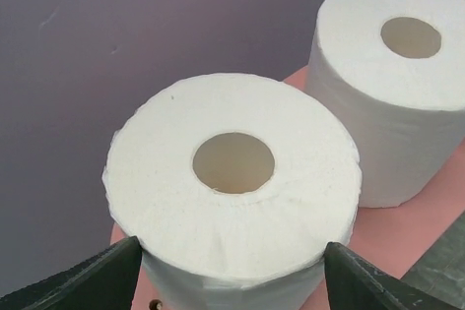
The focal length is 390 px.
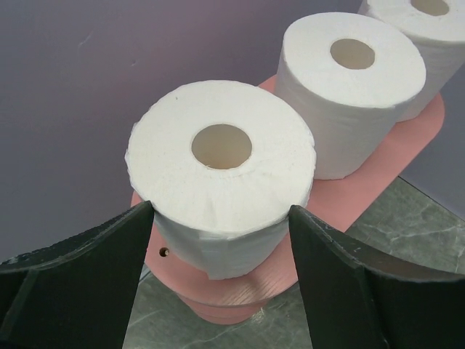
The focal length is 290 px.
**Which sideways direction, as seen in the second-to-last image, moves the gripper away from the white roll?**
left

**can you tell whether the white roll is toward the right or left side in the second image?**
right

